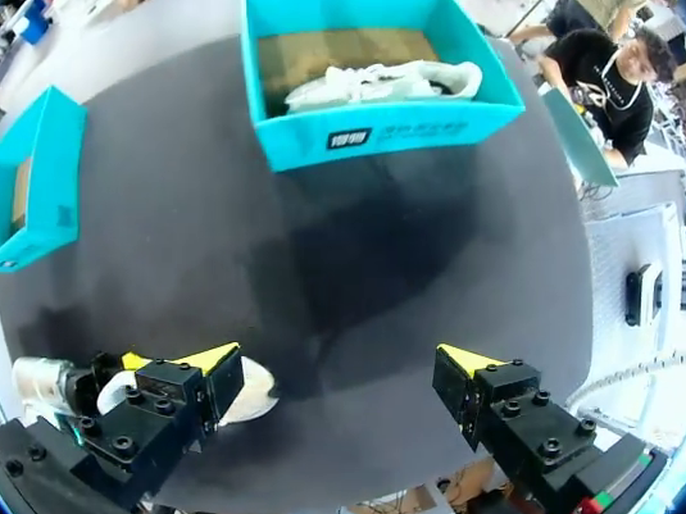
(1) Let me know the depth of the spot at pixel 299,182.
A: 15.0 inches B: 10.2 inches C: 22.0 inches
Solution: A: 15.0 inches
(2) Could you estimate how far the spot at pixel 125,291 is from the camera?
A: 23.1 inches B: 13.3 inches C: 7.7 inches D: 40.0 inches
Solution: B: 13.3 inches
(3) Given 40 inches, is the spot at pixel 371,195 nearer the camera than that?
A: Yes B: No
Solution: A: Yes
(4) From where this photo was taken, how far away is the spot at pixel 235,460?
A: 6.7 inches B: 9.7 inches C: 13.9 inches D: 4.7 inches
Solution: C: 13.9 inches
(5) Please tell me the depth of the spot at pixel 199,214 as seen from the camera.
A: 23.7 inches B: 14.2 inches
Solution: B: 14.2 inches
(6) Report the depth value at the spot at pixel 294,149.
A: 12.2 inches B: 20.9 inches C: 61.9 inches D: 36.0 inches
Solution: A: 12.2 inches
